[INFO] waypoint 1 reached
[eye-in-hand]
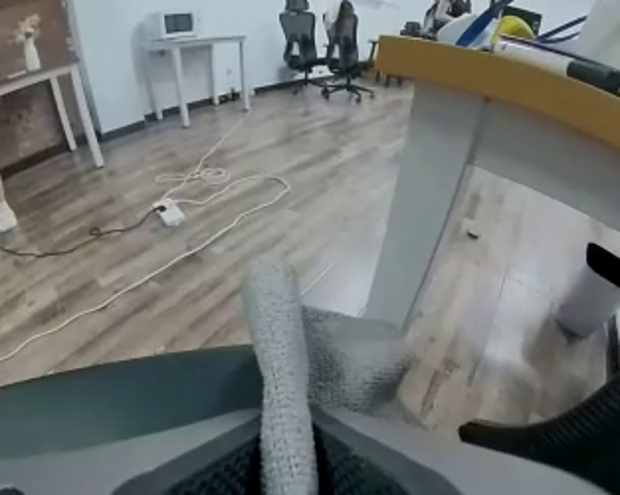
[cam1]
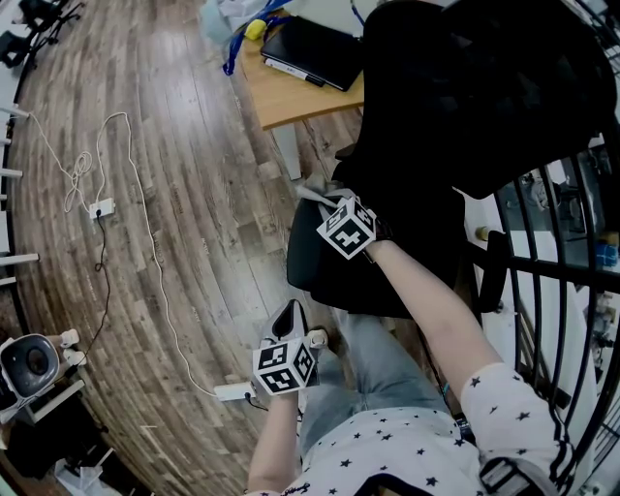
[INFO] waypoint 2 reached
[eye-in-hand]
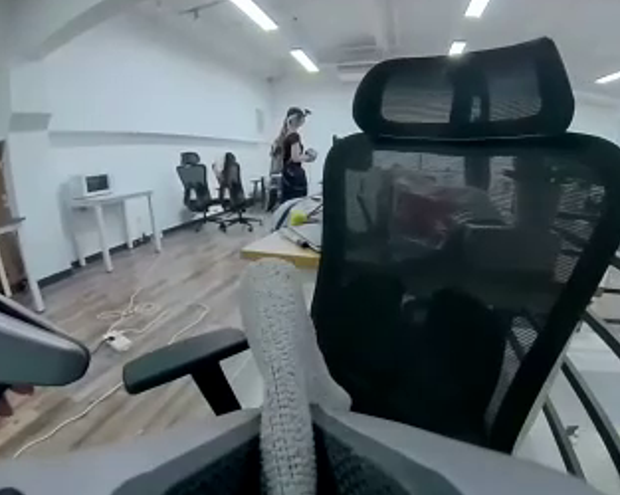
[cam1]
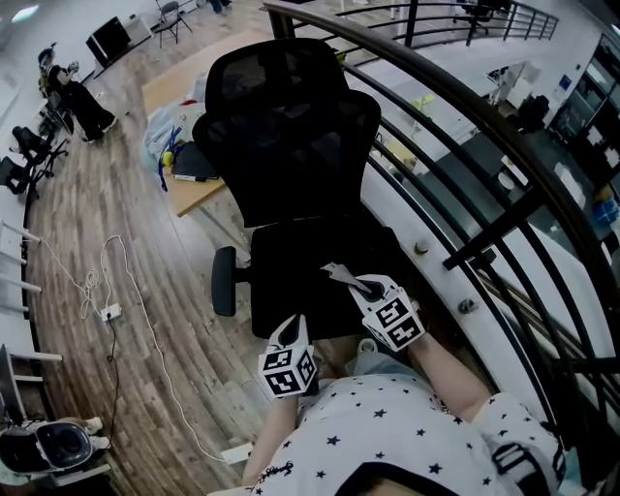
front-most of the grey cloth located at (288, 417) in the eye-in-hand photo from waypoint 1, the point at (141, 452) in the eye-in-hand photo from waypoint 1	point at (141, 452) in the eye-in-hand photo from waypoint 1
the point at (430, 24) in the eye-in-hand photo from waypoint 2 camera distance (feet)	13
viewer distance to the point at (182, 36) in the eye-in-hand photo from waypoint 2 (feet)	12
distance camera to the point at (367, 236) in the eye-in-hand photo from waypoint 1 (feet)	4
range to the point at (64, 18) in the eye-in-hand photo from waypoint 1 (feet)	5
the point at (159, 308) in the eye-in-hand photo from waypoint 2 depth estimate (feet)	7
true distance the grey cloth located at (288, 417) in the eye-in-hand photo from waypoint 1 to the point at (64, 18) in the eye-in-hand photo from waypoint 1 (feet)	10
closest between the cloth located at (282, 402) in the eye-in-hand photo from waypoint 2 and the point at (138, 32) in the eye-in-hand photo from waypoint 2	cloth located at (282, 402) in the eye-in-hand photo from waypoint 2
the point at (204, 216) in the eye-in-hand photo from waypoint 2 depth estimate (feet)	15
